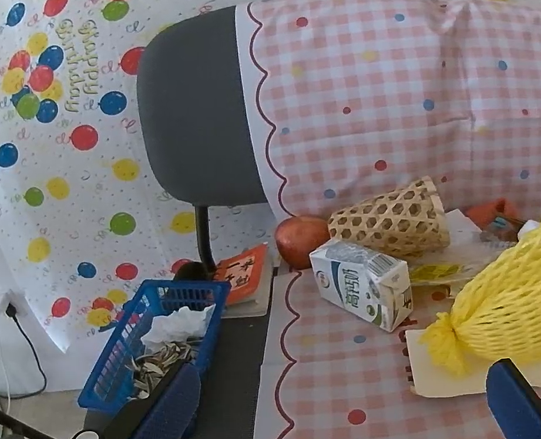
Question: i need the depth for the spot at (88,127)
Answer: roughly 20.6 in

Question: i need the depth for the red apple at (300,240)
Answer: roughly 18.2 in

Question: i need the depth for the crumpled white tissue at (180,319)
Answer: roughly 14.4 in

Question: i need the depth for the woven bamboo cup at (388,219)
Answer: roughly 15.5 in

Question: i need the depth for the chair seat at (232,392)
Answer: roughly 12.4 in

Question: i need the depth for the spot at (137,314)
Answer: roughly 14.3 in

